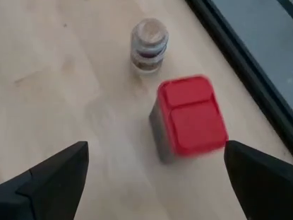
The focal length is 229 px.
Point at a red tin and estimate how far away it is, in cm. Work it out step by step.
Location: (189, 121)
Edge pixels: (176, 79), (195, 154)
Span in the image = sqrt((195 - 176)**2 + (154 - 79)**2) = 77 px
Real span ~ 6.4 cm
Distance from the camera = focal length * real span / span in the image = 229 * 6.4 / 77 = 19.0 cm
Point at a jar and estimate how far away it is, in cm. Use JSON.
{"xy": [151, 43], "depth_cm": 23.1}
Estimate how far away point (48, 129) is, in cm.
26.0
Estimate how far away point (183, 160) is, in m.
0.253
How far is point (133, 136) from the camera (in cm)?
26.0
